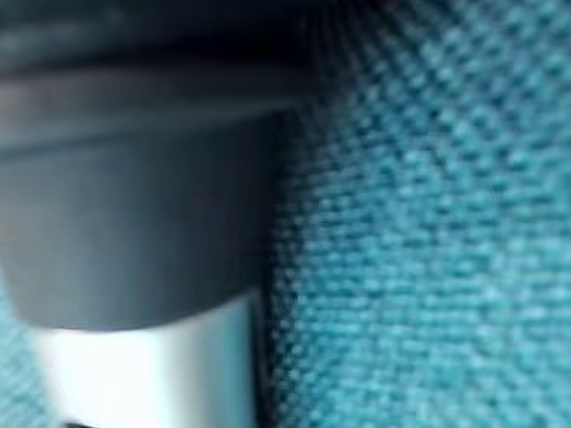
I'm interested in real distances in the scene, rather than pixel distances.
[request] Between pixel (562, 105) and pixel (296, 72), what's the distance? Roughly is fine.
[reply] About 0.03m.
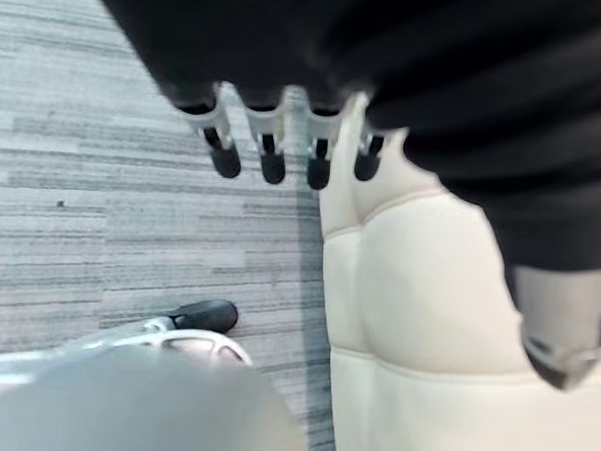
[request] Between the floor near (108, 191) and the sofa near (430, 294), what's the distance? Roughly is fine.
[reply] About 0.55m.
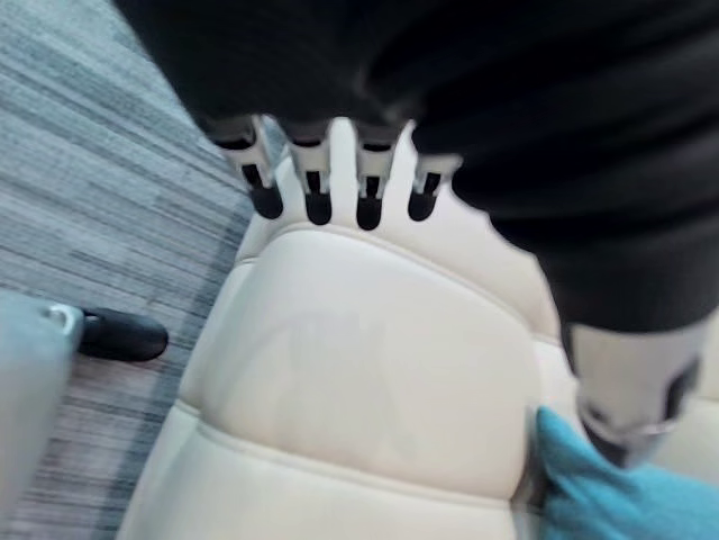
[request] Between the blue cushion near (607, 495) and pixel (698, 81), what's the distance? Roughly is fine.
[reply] About 0.34m.
